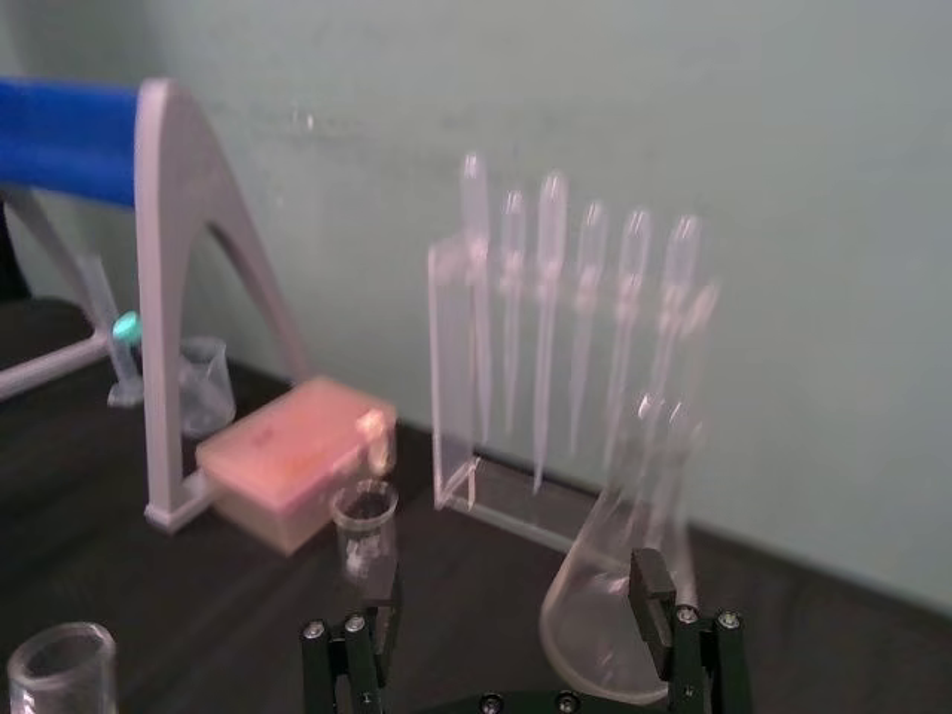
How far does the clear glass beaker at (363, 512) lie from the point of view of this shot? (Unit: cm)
~36.9 centimeters
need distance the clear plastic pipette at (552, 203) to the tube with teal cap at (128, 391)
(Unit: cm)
~44.9 centimeters
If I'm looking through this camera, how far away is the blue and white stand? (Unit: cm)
~32.7 centimeters
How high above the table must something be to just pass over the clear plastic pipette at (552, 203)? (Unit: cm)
~22.5 centimeters
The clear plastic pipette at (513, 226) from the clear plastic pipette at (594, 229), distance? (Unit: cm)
~4.6 centimeters
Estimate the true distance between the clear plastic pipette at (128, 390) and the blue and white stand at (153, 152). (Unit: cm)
~29.7 centimeters
